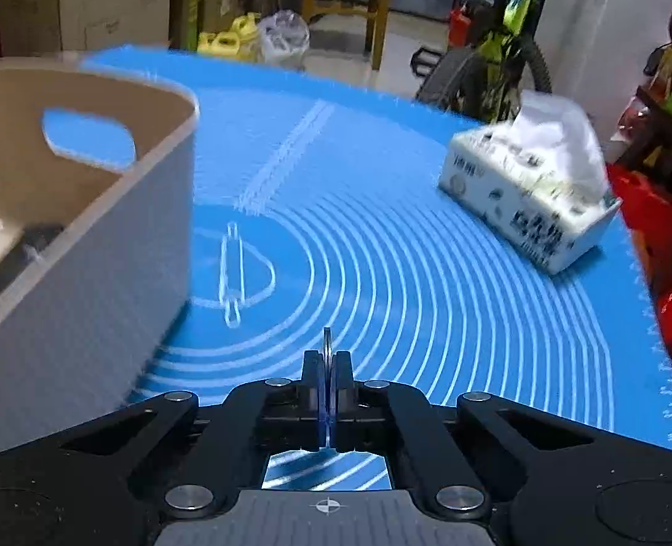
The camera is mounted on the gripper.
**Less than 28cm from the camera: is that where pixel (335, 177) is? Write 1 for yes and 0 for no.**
0

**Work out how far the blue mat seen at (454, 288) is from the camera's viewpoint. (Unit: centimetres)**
30.3cm or so.

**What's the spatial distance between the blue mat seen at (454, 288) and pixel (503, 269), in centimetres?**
Approximately 5.3cm.

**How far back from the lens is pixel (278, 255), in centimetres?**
I'd estimate 30.3cm.

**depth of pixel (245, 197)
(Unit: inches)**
I'd estimate 13.5in.

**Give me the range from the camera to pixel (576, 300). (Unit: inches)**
Looks like 12.3in.

